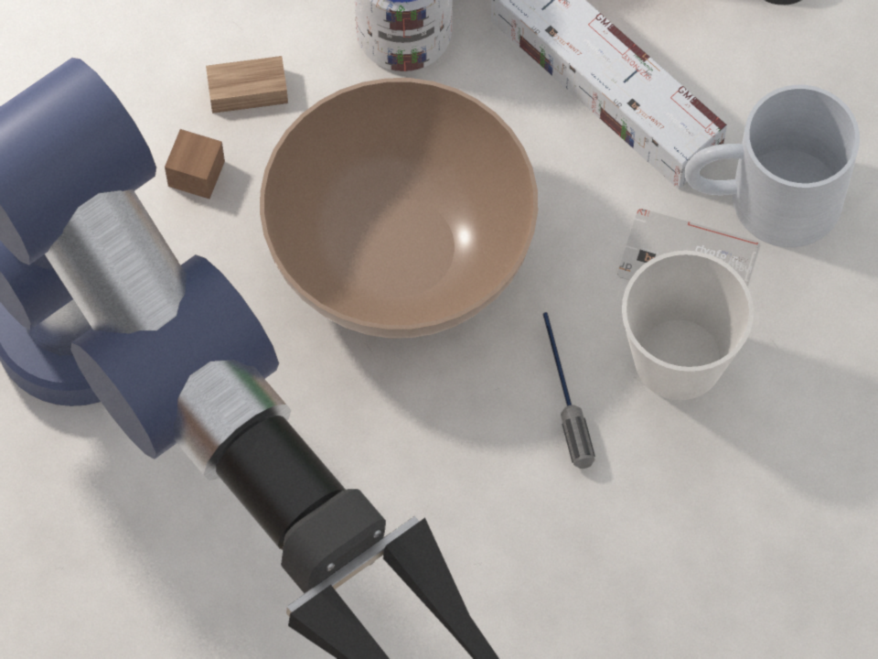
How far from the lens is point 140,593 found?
6.612 ft

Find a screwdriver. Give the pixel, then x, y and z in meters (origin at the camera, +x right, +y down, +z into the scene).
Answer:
(572, 416), at (0.088, 0.058, 2.047)

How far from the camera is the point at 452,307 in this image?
6.815 ft

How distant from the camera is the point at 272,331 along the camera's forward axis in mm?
2088

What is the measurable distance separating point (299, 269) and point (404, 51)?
0.176 m

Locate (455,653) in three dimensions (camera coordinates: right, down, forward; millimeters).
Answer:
(10, 209, 1999)

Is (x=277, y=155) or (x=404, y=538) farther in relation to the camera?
(x=277, y=155)

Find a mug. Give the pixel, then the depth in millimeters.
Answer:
(787, 166), 2132 millimeters

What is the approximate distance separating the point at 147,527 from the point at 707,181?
1.451 feet

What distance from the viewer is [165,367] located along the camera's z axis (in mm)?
1789

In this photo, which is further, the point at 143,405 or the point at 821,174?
the point at 821,174

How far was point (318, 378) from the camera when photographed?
2075 mm

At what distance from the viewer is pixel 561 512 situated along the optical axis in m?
2.037

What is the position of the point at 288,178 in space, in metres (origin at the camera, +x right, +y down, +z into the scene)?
(-0.101, -0.101, 2.084)

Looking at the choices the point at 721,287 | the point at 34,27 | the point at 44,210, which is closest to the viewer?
the point at 44,210

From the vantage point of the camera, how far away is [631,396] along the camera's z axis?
81.47 inches

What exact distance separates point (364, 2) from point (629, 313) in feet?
0.927

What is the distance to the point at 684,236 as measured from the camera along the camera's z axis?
211.5 centimetres

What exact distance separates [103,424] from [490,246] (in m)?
0.286
